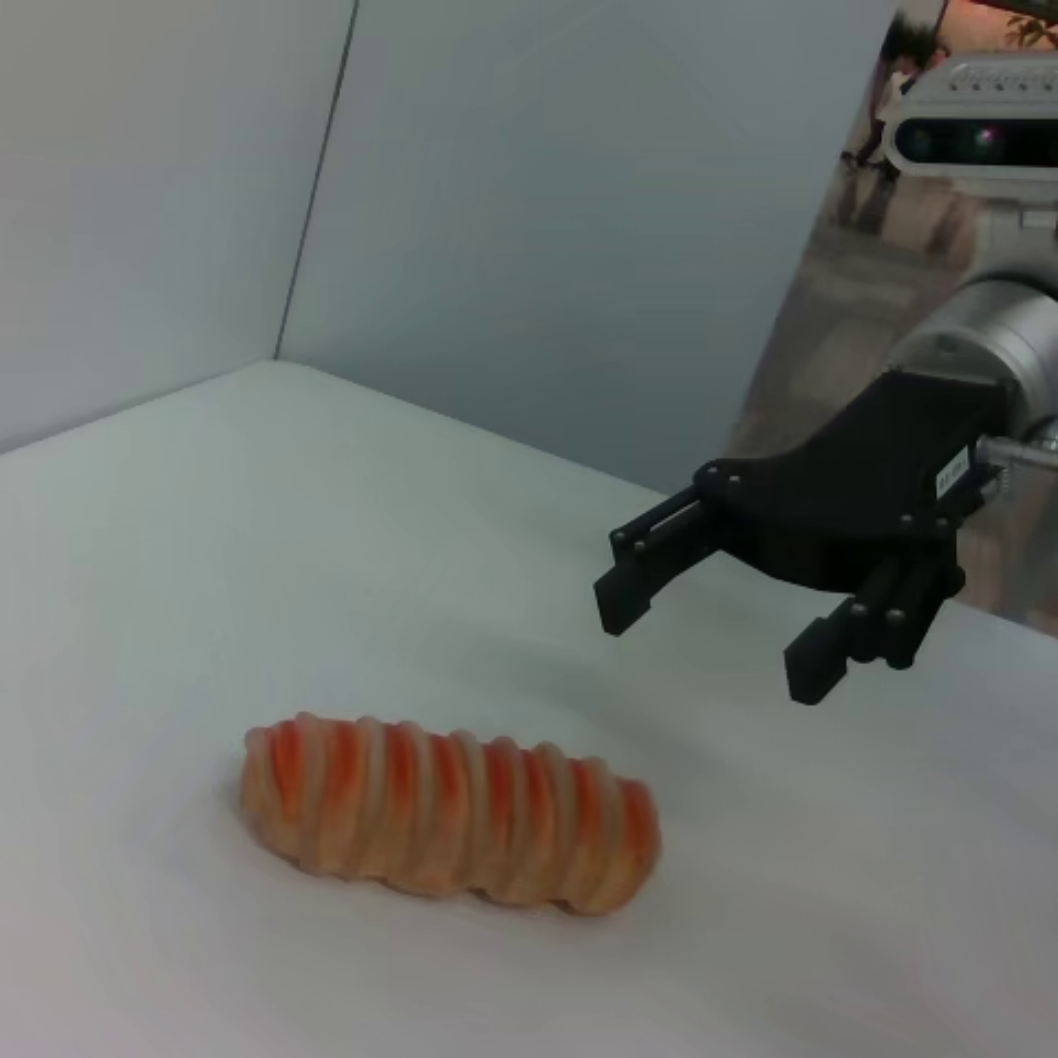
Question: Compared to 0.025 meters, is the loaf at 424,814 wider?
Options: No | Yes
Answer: Yes

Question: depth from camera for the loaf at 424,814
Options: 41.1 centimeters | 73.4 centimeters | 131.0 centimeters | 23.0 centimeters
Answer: 41.1 centimeters

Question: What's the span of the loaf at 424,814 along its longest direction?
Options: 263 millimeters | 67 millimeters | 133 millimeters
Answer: 133 millimeters

